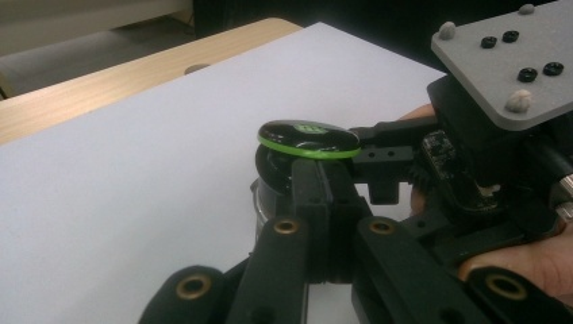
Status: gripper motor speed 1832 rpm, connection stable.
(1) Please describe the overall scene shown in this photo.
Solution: A black mechanical gripper is positioned around a container with a glossy, rounded top, above a white surface on a wooden table. A hand is visible at the right, near a grey plate fitted with small round markers.
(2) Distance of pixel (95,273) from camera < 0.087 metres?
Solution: no
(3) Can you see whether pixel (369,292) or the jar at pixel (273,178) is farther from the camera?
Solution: the jar at pixel (273,178)
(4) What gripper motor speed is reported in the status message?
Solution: 1832 rpm
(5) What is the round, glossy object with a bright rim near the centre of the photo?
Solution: A black lid with a green rim
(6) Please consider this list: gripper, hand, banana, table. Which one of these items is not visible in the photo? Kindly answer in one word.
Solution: Banana
